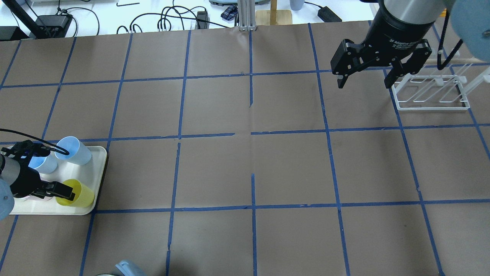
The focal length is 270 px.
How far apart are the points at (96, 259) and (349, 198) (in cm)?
73.8
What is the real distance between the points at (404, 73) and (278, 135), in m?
0.447
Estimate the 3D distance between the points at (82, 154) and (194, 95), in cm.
40.0
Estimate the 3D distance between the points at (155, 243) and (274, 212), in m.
0.351
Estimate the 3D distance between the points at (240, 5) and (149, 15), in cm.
52.8
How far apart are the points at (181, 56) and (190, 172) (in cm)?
47.5
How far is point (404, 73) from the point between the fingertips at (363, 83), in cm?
7.1
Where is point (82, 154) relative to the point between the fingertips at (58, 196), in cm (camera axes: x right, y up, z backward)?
2.4, 11.2, -7.3
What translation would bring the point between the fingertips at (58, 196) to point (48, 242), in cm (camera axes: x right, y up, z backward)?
-4.6, -14.0, -2.3
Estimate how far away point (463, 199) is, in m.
0.763
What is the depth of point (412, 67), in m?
0.466
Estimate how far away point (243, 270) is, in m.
0.717
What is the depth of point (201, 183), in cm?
82.7
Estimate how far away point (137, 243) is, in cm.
76.2
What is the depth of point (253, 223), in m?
0.767
